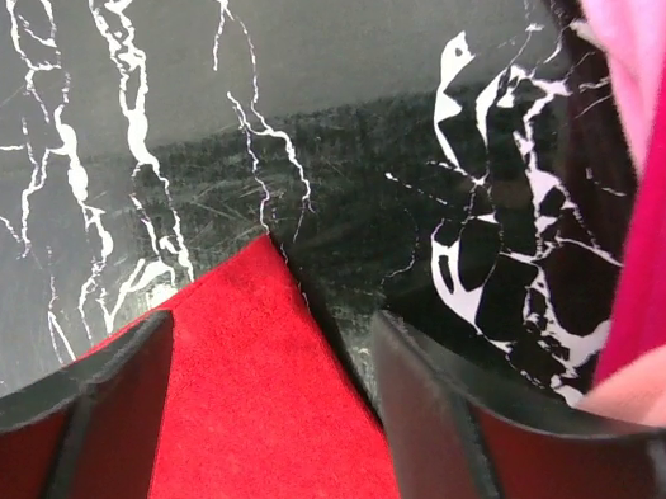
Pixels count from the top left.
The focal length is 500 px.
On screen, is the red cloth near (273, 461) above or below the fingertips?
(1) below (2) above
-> (1) below
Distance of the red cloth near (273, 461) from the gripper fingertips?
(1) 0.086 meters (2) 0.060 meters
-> (2) 0.060 meters
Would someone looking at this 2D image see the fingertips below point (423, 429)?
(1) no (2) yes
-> (1) no
